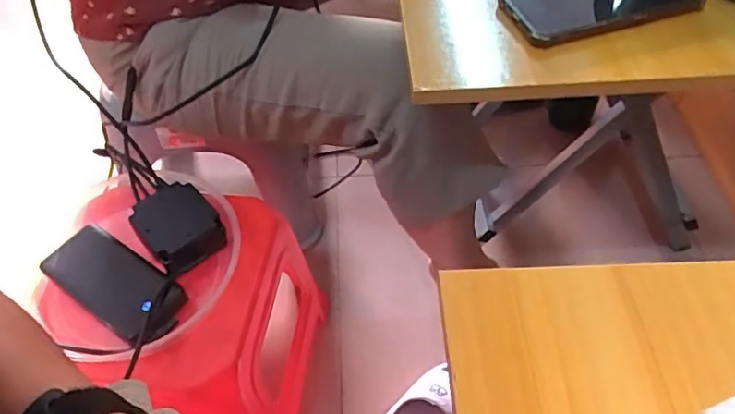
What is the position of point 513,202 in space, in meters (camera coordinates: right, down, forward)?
(0.233, -0.007, 0.892)

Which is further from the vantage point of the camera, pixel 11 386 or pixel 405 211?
pixel 405 211

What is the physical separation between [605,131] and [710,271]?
470mm

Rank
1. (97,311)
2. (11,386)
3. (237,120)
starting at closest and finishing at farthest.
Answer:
(11,386)
(97,311)
(237,120)

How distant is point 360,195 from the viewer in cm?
104.1

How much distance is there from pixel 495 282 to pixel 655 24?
12.17 inches

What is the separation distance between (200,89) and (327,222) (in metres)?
0.447

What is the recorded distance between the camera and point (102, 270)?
581 mm

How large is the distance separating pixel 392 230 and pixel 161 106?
473 mm

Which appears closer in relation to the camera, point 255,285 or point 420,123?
point 420,123

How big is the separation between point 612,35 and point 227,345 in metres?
0.460

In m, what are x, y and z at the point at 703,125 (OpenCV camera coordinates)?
(0.464, -0.113, 0.775)

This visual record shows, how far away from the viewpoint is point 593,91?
446 millimetres

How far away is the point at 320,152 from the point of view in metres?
1.068

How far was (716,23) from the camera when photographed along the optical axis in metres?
0.474

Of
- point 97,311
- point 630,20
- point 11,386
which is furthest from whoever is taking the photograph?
point 97,311

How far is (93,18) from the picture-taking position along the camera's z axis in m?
0.589

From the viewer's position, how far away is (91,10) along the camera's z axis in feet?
1.921

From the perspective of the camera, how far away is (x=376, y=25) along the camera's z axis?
542mm

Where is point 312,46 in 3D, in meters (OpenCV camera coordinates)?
(-0.056, -0.163, 0.571)

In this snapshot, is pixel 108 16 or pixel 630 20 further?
pixel 108 16

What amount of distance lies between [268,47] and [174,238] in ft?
0.718

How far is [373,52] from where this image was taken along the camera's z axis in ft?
1.767
